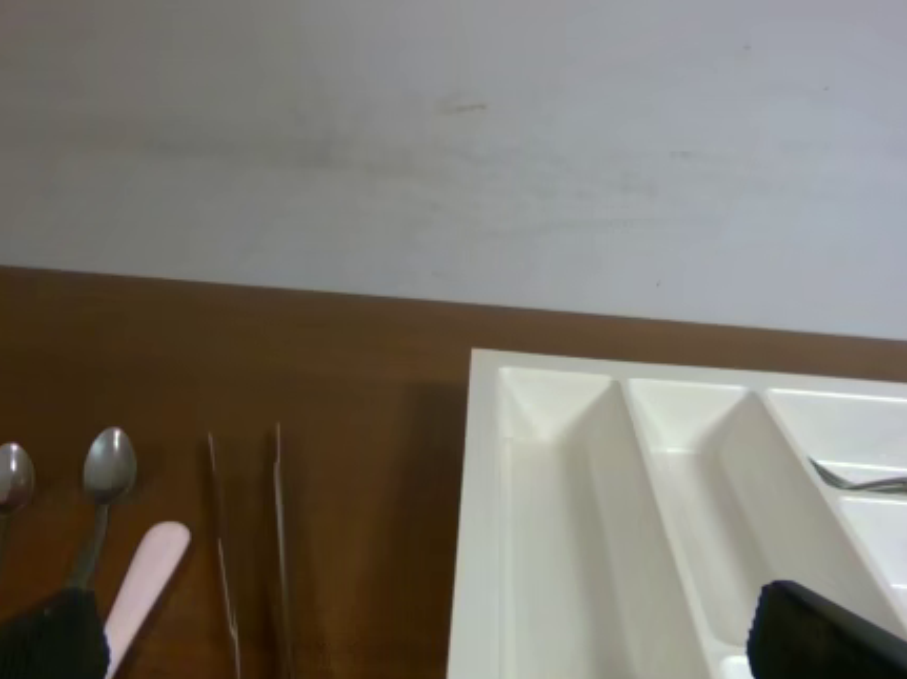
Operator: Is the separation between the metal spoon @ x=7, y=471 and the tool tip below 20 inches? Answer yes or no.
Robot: yes
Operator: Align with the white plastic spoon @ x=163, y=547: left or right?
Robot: left
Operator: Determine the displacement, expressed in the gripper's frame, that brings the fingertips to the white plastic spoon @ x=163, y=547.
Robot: 5.2 inches to the left; 5.8 inches down; 7.6 inches forward
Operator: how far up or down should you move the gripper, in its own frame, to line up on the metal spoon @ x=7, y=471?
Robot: 5.2 inches down
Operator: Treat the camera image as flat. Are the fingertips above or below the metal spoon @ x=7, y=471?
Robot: below
